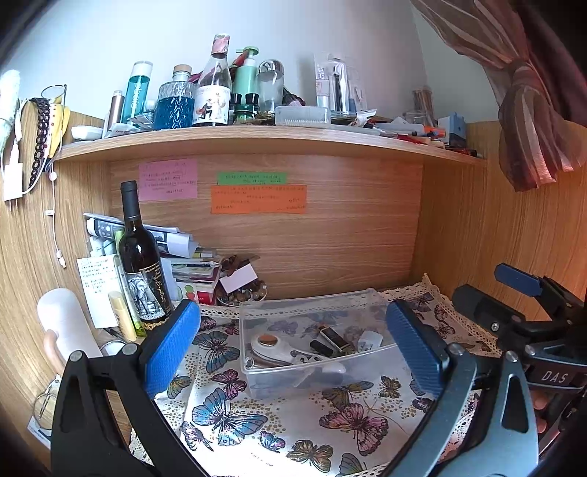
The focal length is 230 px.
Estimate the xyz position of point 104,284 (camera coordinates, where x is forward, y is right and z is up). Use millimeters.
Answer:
(300, -348, -88)

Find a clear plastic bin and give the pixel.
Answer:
(257,371)

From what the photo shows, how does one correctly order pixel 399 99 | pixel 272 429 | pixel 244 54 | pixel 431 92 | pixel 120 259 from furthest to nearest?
1. pixel 399 99
2. pixel 431 92
3. pixel 244 54
4. pixel 120 259
5. pixel 272 429

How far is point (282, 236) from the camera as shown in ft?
1.645

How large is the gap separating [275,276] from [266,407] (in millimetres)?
317

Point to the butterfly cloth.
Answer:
[257, 433]

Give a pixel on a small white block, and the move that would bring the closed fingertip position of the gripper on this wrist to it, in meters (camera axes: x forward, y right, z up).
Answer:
[369,339], offset (0.192, 0.122, -0.131)

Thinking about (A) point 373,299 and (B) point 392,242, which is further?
(B) point 392,242

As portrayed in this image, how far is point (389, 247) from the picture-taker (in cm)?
55.5

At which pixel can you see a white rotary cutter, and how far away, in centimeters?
(270, 350), 30.9 centimeters

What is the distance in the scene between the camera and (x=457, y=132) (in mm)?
334

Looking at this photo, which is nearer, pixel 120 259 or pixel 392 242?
pixel 120 259

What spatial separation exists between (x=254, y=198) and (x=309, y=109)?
0.273m

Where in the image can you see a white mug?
[64, 323]

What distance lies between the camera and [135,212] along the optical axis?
0.275 m

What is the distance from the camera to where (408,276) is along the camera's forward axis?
0.591 meters

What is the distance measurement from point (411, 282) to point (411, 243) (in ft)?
0.371

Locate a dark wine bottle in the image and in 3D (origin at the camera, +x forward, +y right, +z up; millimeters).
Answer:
[141,257], at (278, -225, -30)

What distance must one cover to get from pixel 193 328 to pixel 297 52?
57.1 centimetres

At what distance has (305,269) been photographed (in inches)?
20.90

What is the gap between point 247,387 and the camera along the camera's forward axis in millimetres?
266

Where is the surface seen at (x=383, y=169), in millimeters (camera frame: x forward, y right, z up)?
(494, 214, 162)

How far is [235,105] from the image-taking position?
0.280 metres
